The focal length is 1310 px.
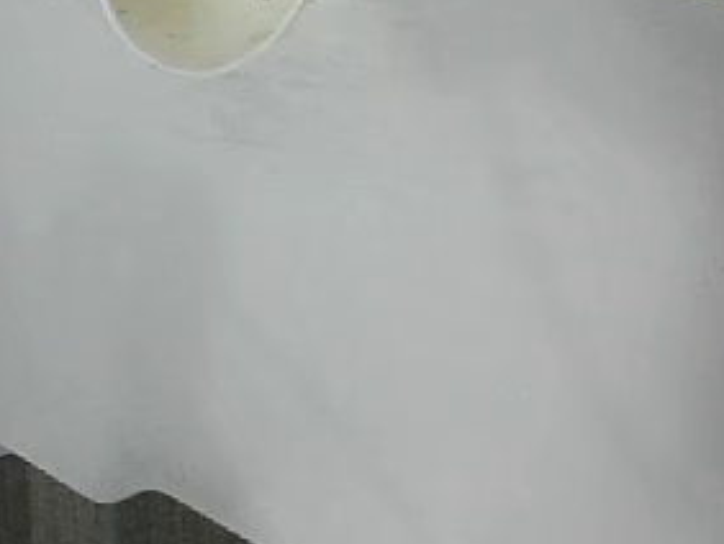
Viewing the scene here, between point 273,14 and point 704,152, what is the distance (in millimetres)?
172

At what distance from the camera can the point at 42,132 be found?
1.840 feet

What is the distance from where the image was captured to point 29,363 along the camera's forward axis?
1.949 feet

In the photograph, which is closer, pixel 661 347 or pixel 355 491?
pixel 661 347

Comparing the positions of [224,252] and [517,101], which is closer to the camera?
[517,101]

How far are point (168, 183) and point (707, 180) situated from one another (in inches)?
9.07

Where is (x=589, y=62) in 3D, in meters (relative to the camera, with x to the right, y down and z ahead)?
(0.064, -0.059, 0.365)

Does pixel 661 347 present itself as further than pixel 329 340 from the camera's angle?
No

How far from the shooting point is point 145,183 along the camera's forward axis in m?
0.516

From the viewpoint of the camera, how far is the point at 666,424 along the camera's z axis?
0.368 metres

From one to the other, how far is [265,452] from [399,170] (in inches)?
5.04

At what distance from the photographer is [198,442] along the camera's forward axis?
0.516m

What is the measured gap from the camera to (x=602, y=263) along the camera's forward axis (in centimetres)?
37.3

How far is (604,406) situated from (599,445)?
0.039 ft

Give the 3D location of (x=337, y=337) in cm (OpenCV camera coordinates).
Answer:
(-0.8, 2.2, 45.4)

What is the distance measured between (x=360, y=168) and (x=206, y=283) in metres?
0.095

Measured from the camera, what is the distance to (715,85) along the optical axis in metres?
0.340

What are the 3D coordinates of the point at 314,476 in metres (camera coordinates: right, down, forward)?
(-0.017, 0.071, 0.472)

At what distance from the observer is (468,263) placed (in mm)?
408

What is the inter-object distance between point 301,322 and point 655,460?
5.62 inches

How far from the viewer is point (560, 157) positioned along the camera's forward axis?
37.7cm
